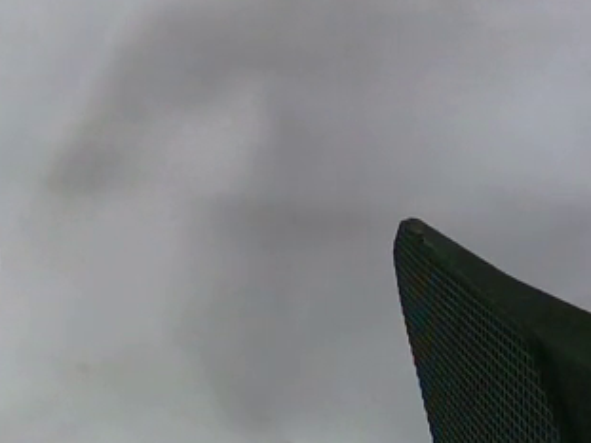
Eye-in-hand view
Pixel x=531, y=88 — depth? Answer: 0.204 metres.
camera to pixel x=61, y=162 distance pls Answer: 0.222 metres.
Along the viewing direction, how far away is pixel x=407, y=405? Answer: 0.221 metres.
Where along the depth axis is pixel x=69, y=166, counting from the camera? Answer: 0.222 metres.
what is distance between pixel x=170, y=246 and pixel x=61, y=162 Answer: 0.042 metres.
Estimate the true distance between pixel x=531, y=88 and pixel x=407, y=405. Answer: 0.095 metres.
